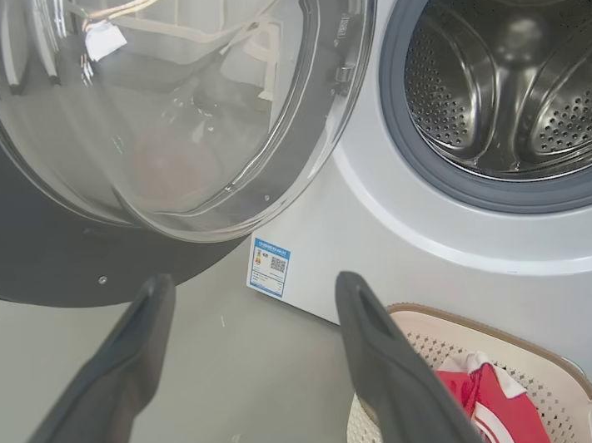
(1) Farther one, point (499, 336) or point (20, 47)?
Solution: point (499, 336)
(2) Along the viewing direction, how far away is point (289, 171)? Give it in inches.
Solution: 15.6 inches
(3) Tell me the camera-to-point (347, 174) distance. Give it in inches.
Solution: 22.7 inches
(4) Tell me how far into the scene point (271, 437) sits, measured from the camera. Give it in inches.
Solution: 21.8 inches
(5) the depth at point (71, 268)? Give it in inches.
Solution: 11.8 inches
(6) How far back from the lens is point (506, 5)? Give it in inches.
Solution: 25.9 inches
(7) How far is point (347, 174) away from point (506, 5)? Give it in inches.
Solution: 15.2 inches
